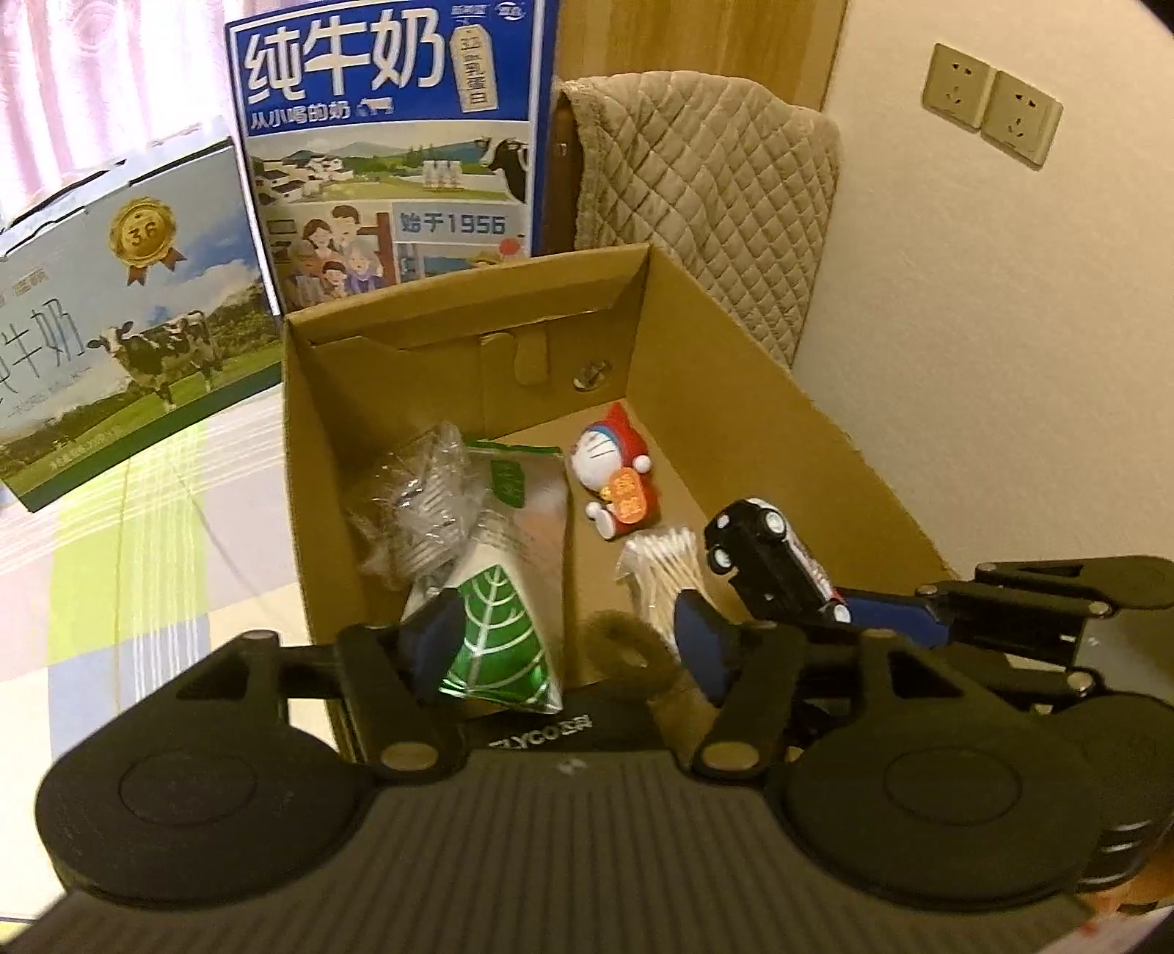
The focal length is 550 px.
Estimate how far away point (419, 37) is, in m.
0.247
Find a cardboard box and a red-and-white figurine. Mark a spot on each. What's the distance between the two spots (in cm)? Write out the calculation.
Cardboard box: pixel (486, 352), depth ~ 31.2 cm
Red-and-white figurine: pixel (609, 459), depth ~ 31.5 cm
Gap across the image ~ 9.4 cm
Depth gap = 31.5 - 31.2 = 0.3 cm
Total distance = sqrt(gap across the image**2 + depth gap**2) = sqrt(9.4**2 + 0.3**2) = 9.4 cm
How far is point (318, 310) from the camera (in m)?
0.249
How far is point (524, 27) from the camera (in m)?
0.244
